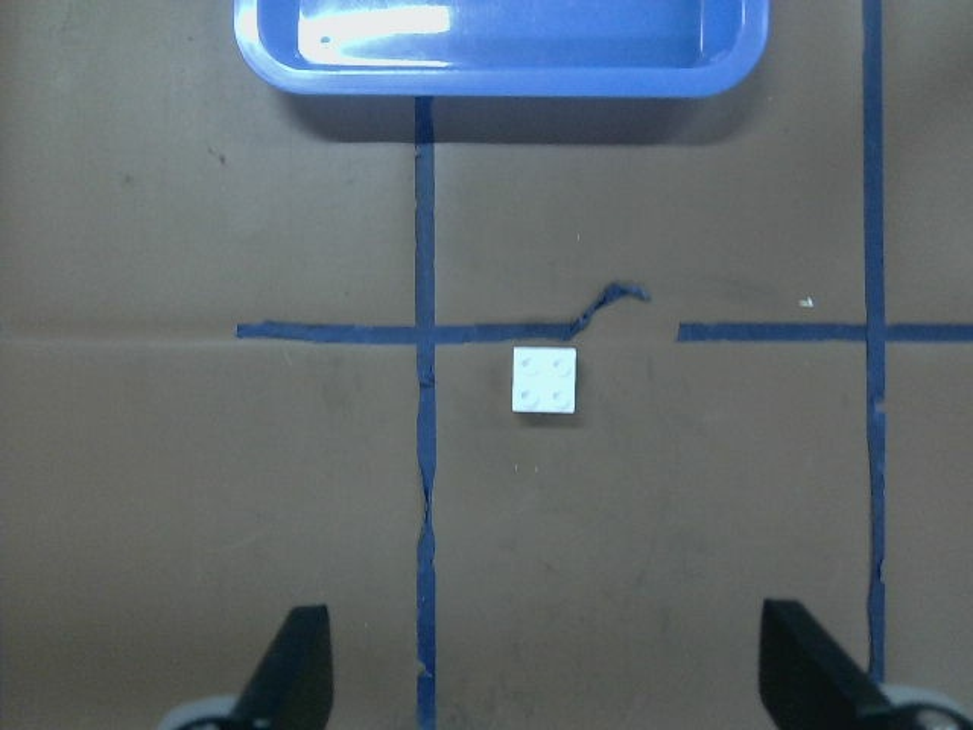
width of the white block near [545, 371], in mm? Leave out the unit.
31
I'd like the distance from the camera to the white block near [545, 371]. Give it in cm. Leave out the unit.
35.5
